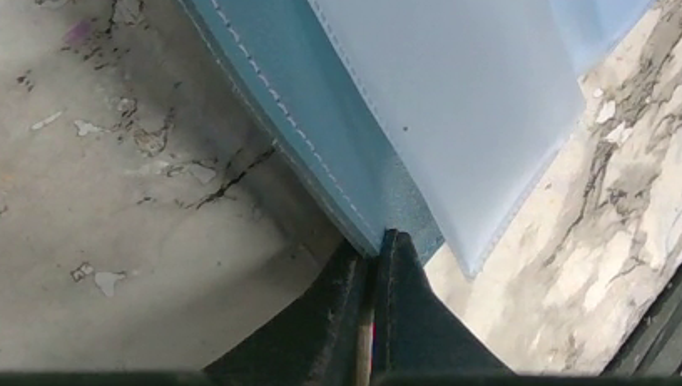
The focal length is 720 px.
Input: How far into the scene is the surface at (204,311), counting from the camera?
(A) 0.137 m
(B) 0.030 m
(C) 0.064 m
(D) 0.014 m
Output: A
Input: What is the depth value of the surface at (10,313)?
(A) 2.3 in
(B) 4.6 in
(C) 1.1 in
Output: B
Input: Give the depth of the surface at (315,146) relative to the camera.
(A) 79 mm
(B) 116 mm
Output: B
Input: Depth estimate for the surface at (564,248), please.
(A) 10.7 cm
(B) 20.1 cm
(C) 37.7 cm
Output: B
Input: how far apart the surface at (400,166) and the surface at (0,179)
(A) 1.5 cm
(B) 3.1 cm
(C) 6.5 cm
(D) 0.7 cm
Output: C
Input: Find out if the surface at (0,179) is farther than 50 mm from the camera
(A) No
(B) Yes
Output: B
